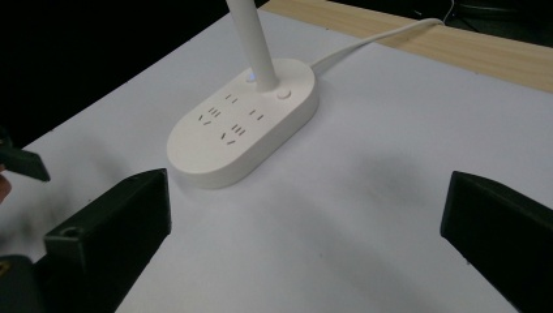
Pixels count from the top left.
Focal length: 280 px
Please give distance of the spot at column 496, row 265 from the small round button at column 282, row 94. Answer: approx. 24.0 cm
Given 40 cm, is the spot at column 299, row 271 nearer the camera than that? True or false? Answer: true
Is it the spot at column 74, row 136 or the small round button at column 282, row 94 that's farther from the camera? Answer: the spot at column 74, row 136
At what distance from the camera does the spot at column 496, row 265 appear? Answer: approx. 7.4 cm
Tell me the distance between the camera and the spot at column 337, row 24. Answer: approx. 44.3 cm
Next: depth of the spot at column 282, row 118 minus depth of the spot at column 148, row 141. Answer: approx. -7.7 cm
